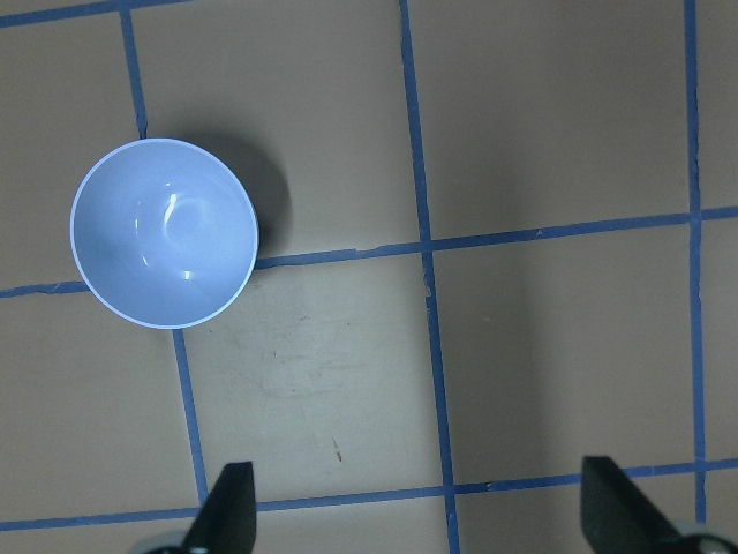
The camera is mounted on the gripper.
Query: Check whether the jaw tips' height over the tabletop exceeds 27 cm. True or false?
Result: True
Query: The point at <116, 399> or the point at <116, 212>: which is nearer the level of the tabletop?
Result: It's the point at <116, 399>.
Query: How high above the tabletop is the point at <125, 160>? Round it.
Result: It's 6 cm up.
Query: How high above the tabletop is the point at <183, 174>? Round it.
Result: Its height is 2 cm.
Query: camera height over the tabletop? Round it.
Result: It's 49 cm up.
